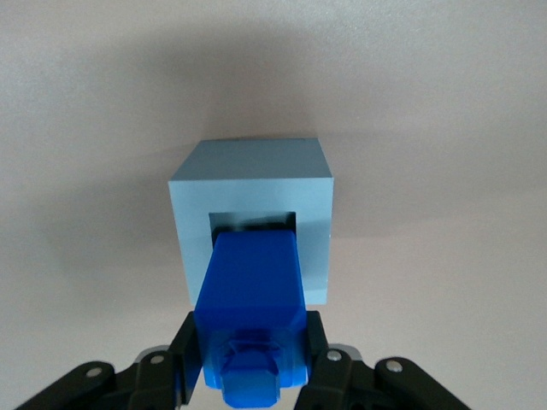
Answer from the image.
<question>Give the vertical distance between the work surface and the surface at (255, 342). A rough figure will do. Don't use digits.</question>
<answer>Fifteen centimetres</answer>
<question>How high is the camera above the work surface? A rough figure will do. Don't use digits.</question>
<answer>Twenty-four centimetres</answer>
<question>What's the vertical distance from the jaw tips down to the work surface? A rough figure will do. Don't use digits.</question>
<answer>Thirteen centimetres</answer>
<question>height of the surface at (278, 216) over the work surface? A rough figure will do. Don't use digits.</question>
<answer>Eight centimetres</answer>
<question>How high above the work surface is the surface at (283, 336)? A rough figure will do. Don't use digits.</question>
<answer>Fifteen centimetres</answer>
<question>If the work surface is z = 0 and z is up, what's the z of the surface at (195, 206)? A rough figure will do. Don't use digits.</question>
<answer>Eight centimetres</answer>
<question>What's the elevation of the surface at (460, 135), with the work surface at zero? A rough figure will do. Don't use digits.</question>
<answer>Zero centimetres</answer>
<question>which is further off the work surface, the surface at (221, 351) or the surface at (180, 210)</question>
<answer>The surface at (221, 351)</answer>
